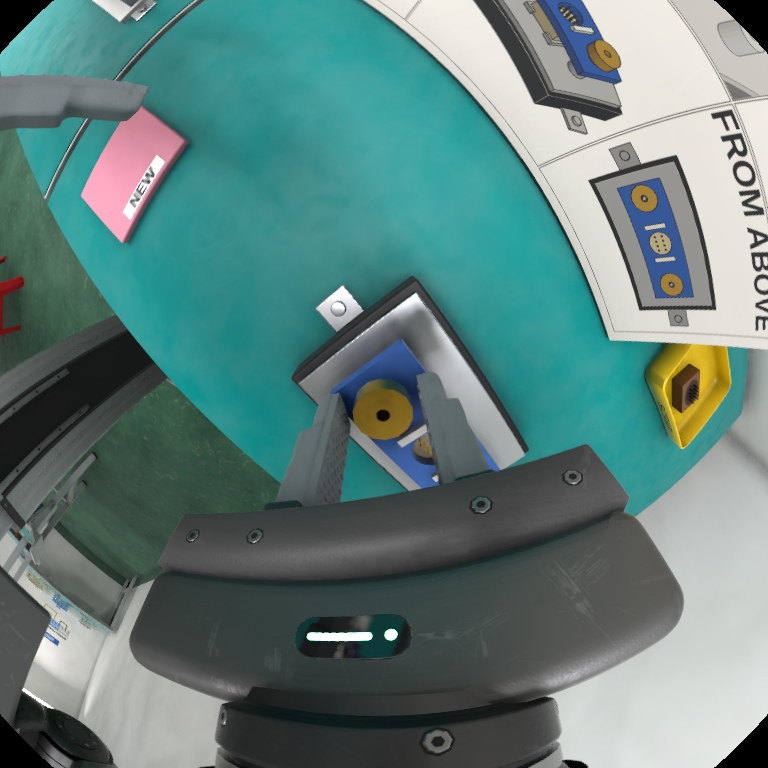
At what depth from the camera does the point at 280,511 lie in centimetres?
6.6

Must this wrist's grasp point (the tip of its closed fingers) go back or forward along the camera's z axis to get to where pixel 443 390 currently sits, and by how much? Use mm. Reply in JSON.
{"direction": "back", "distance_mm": 24}

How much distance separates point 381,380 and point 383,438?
0.028 meters

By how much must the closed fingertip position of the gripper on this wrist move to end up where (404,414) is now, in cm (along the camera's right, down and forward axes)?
(1.0, 0.6, -1.2)

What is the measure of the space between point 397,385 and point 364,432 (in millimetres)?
27

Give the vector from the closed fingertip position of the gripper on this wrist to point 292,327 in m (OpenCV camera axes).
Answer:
(-0.060, -0.046, 0.044)

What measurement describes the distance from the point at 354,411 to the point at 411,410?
0.086ft

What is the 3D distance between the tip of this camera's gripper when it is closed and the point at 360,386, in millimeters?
14

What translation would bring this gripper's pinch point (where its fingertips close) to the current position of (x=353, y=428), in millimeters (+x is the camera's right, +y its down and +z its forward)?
(-19, 21, 46)

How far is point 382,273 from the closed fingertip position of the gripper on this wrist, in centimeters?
8.3

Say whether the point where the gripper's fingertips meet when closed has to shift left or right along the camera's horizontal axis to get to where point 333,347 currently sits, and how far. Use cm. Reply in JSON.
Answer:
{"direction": "left", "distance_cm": 2.9}

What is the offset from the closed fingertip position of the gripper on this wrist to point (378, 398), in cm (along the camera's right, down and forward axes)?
(-0.2, -0.2, -1.6)

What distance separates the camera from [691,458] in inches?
11.03

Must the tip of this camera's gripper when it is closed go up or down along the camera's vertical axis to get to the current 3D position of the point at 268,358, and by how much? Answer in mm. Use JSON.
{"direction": "up", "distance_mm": 26}

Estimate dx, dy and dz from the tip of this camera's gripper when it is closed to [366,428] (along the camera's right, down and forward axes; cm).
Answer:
(-0.7, 1.3, -0.9)

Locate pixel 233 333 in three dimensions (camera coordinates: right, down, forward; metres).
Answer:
(-0.106, -0.036, 0.196)

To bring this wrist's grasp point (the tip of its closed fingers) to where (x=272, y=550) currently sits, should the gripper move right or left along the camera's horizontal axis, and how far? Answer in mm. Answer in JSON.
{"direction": "left", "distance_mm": 23}

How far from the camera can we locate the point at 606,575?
32 mm

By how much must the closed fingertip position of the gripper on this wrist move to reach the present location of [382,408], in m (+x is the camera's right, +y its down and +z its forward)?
(0.000, 0.003, -0.014)

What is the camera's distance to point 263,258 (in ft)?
0.573
